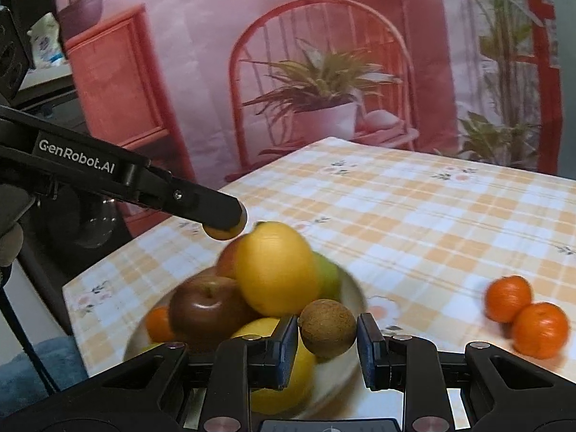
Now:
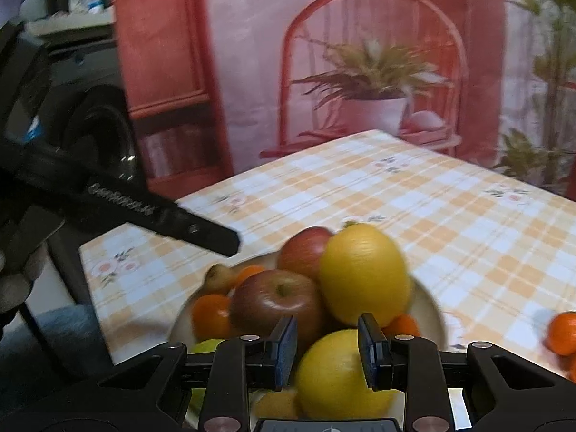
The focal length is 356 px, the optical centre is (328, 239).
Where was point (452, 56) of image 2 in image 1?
[395, 53]
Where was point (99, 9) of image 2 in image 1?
[60, 61]
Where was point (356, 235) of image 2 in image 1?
[259, 232]
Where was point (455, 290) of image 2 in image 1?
[392, 275]
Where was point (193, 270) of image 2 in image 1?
[156, 292]
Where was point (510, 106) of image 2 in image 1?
[463, 90]
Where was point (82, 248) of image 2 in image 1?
[65, 287]
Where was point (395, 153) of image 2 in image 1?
[345, 156]
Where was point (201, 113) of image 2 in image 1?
[163, 148]
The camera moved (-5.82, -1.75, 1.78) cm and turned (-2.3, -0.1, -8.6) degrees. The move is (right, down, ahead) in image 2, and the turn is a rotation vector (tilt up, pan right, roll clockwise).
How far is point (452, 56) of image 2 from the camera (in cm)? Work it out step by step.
Same point in image 1: (395, 53)
Lens distortion: too large to triangulate
Depth ≈ 67.5 cm
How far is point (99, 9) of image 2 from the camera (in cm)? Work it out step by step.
Same point in image 1: (60, 61)
Lens distortion: too large to triangulate
Depth ≈ 84.6 cm
